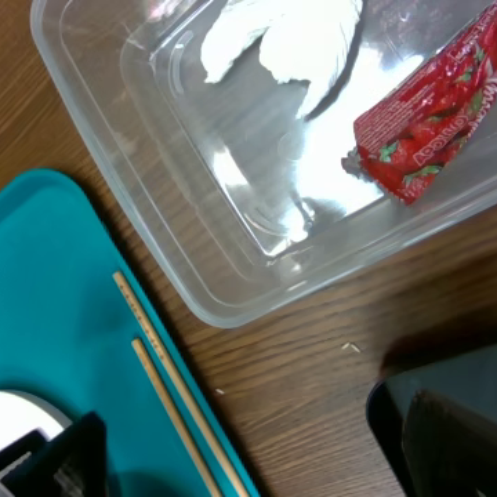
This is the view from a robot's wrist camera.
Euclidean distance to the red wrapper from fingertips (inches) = 7.4
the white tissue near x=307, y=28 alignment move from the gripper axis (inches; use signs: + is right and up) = (2.5, 3.1)
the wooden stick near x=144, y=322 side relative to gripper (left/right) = left
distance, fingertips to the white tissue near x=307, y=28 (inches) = 8.7
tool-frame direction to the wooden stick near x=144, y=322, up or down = down
